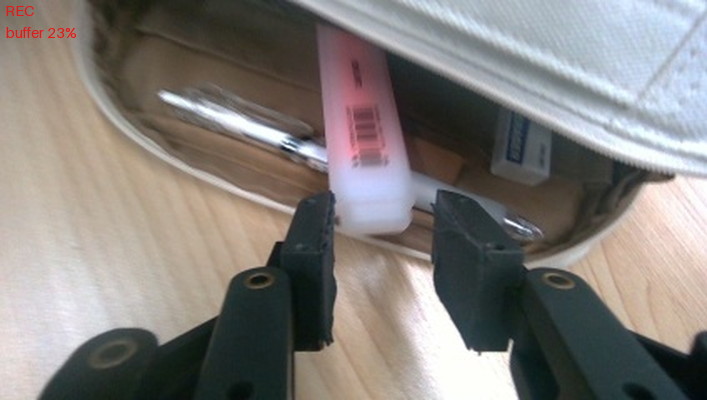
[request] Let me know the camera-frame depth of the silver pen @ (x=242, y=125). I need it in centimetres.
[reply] Approx. 13.5 centimetres
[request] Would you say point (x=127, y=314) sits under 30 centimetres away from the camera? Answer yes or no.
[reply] Yes
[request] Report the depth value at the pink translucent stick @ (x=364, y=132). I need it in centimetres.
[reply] Approx. 9.7 centimetres
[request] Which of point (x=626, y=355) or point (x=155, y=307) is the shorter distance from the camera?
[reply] Point (x=626, y=355)
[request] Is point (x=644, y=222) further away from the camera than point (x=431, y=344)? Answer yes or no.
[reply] Yes
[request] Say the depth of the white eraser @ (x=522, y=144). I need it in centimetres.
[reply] Approx. 13.6 centimetres
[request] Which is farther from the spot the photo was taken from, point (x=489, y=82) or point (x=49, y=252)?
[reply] Point (x=49, y=252)
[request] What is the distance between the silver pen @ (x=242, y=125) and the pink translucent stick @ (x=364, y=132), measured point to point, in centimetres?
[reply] Approx. 5.9 centimetres
